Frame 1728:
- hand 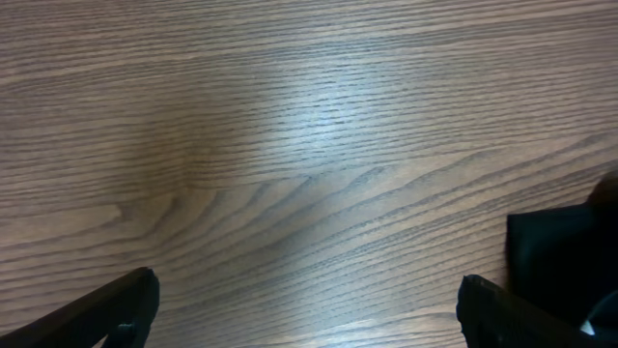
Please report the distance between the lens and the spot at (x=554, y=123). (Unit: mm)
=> roughly 244 mm
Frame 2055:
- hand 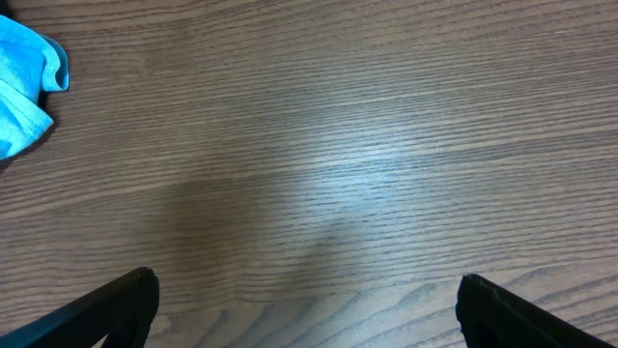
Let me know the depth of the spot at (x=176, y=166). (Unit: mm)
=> roughly 221 mm
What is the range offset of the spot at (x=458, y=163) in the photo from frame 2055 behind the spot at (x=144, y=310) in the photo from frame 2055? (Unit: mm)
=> roughly 138 mm
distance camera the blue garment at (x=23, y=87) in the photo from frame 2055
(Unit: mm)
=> roughly 200 mm
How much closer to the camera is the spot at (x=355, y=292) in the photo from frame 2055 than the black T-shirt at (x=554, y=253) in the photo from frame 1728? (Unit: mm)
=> 37 mm
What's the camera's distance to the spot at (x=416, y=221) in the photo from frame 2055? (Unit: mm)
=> roughly 223 mm
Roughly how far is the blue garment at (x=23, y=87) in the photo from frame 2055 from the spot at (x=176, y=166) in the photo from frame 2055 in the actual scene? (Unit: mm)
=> roughly 105 mm
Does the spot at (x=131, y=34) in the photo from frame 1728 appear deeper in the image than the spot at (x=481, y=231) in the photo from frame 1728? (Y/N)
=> N
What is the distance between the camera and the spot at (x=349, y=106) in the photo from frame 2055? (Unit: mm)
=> roughly 227 mm
